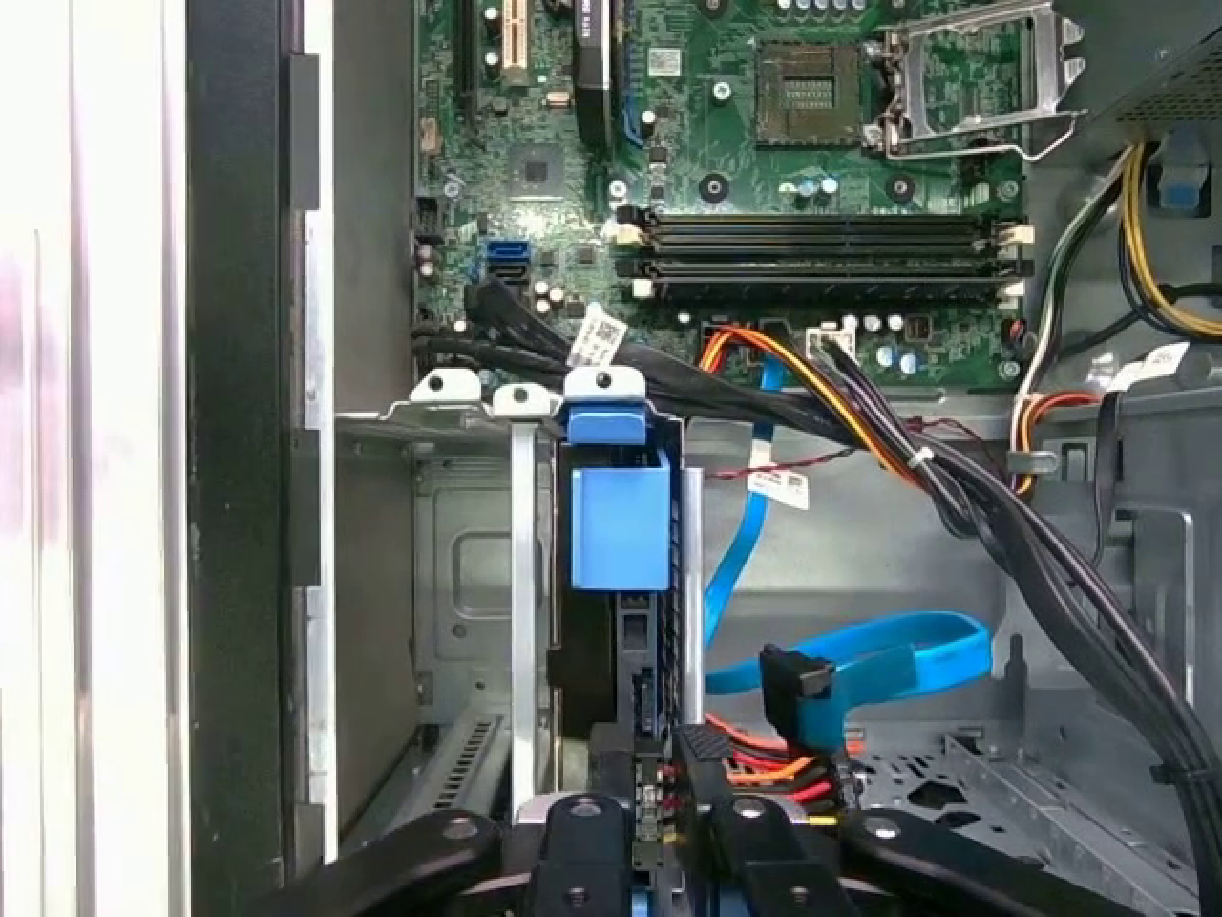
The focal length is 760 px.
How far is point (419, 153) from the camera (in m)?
0.302
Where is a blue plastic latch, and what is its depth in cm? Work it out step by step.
Position in the image: (621, 505)
Opposite edges: (621, 469), (621, 589)
Span in the image = 589 - 469 = 120 px
True span ≈ 2.6 cm
Distance from the camera = focal length × true span / span in the image = 760 × 2.6 / 120 = 16.5 cm
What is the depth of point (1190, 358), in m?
0.224
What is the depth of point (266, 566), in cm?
14.7
